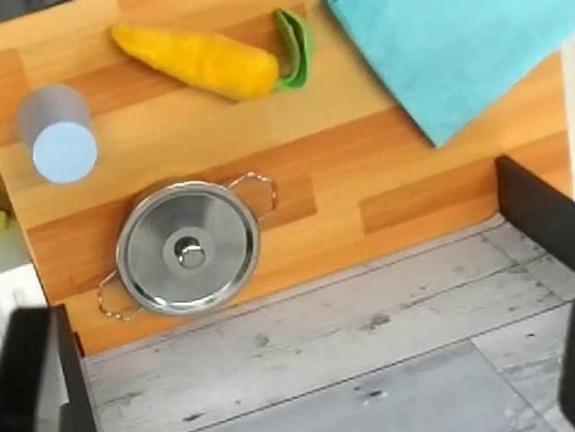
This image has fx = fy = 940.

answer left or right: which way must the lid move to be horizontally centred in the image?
right
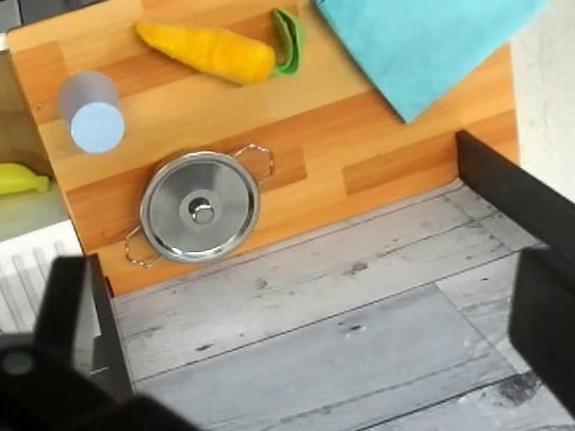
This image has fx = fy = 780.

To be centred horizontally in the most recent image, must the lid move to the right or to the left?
right
